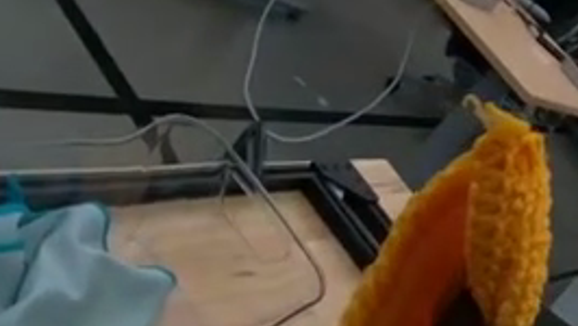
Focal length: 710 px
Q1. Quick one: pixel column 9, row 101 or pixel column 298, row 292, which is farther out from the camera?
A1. Pixel column 9, row 101 lies farther out.

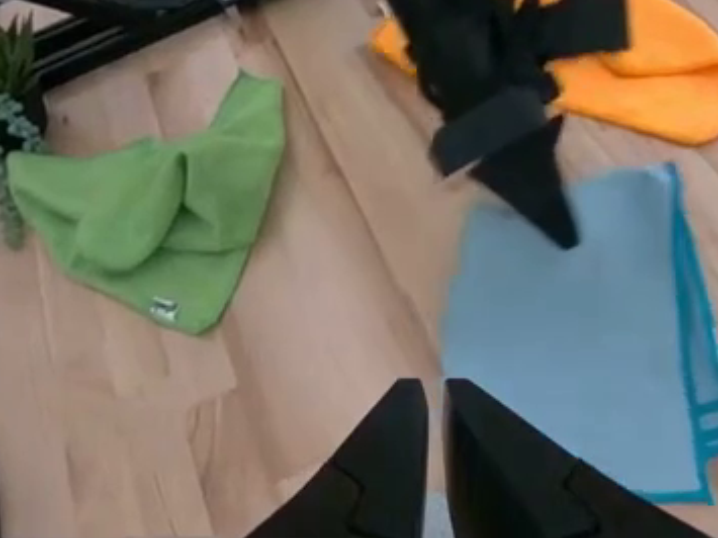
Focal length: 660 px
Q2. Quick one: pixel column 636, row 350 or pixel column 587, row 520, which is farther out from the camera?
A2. Pixel column 636, row 350 lies farther out.

